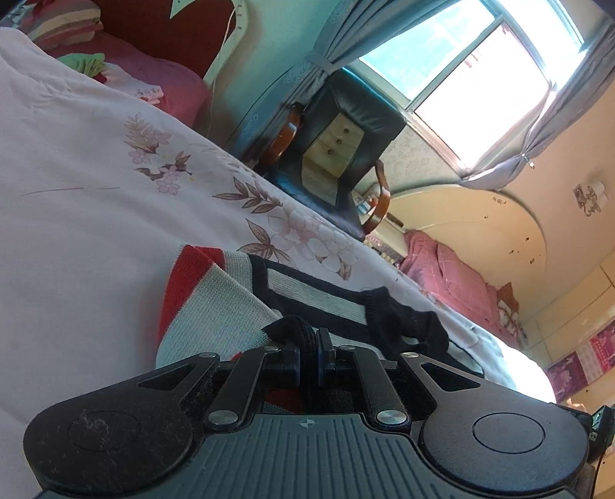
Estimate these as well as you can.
Question: Estimate depth: the small knitted sweater at (215, 299). I need it in inches. Format: JSON
Answer: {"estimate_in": 6.7}

Question: Which is further off, point (509, 376) or the bed at (77, 215)? Format: JSON
Answer: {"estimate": "point (509, 376)"}

Question: the depth at point (151, 73)? I need it in inches. Format: JSON
Answer: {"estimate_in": 34.8}

Question: Distance from camera to point (487, 181): does it exceed 140 inches? Format: JSON
Answer: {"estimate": false}

